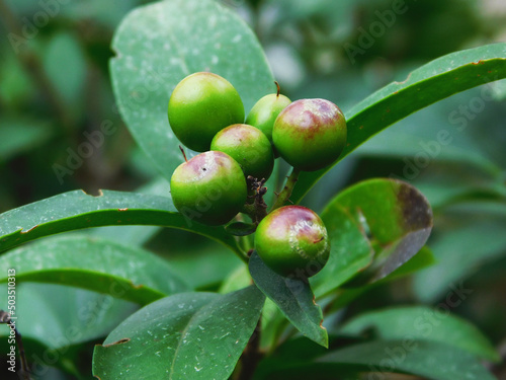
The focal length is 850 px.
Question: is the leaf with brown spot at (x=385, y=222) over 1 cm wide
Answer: Yes

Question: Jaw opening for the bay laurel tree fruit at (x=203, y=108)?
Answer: 1.2 cm

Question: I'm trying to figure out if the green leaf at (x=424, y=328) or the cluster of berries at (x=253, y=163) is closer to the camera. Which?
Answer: The cluster of berries

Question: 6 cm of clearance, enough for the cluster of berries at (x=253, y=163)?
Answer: Yes

